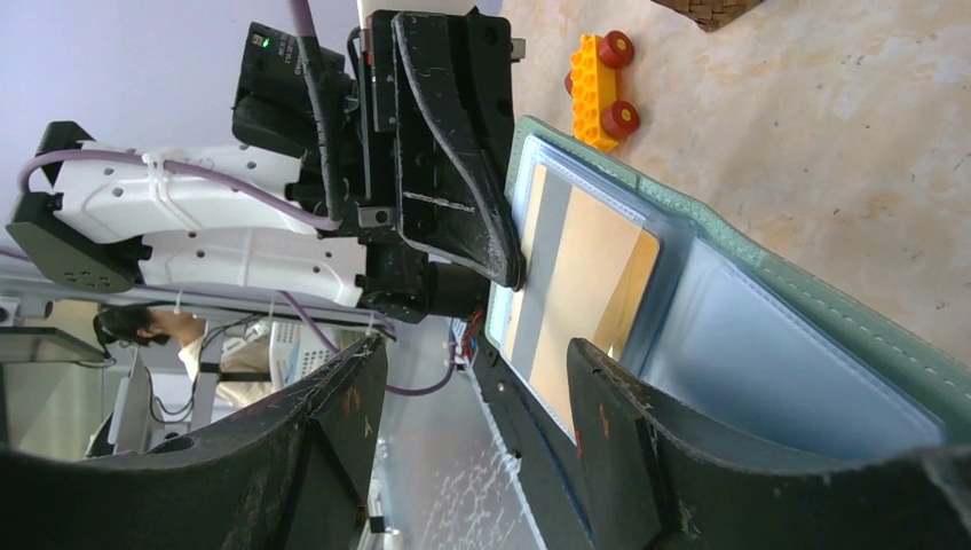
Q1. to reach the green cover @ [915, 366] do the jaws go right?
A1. yes

